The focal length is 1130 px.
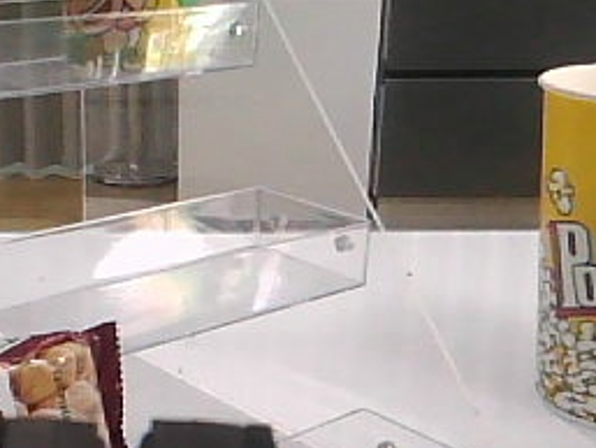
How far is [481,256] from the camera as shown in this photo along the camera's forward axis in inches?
36.25

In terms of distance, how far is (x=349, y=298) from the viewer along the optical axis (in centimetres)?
81.5

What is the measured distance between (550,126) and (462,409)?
161 mm

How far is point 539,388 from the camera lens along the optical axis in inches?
26.42

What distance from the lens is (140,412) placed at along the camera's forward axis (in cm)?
62.0

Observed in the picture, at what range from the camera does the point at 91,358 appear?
1.269ft

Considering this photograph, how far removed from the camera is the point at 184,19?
530mm

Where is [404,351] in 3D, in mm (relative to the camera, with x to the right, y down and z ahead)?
(65, 79, 723)

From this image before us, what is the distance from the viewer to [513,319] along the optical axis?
31.06 inches

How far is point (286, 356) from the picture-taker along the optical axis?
27.93 inches

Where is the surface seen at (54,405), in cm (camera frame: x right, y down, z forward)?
(-8.1, 6.1, 37.2)

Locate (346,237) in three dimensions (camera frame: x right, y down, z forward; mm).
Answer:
(22, 7, 543)

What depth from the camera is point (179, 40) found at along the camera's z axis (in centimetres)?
53.0
